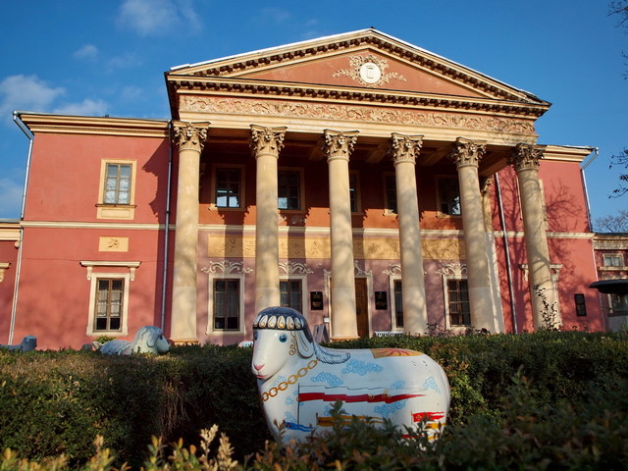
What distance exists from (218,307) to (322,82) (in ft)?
32.6

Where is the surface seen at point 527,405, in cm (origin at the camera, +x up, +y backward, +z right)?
(-124, -357, 155)

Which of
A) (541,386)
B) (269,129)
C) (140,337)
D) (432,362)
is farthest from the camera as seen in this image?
(269,129)

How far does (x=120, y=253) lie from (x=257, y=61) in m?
9.32

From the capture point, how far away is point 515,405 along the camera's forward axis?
3617 mm

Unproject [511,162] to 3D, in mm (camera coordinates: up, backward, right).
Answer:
(3132, -21000, 8471)

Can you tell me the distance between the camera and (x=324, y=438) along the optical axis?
3699mm

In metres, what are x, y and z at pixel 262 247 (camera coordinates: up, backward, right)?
(-0.43, -17.00, -1.79)

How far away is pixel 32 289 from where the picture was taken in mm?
18766

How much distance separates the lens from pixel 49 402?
17.0 ft

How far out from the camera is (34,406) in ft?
16.9

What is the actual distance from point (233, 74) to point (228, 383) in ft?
46.5

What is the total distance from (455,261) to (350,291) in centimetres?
745

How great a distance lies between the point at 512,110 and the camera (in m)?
20.6

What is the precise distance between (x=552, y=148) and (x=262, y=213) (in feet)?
53.6

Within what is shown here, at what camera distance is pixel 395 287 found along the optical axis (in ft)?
71.1

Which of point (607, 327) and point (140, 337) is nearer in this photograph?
point (140, 337)

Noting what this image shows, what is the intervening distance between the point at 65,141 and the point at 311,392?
19.5 m

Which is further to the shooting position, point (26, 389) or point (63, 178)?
point (63, 178)

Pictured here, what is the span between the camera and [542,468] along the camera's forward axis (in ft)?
8.71

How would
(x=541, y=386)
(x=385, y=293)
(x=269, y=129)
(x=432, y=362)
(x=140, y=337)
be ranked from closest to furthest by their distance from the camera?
1. (x=432, y=362)
2. (x=541, y=386)
3. (x=140, y=337)
4. (x=269, y=129)
5. (x=385, y=293)

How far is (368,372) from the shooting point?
4.76 meters

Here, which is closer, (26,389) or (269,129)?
(26,389)
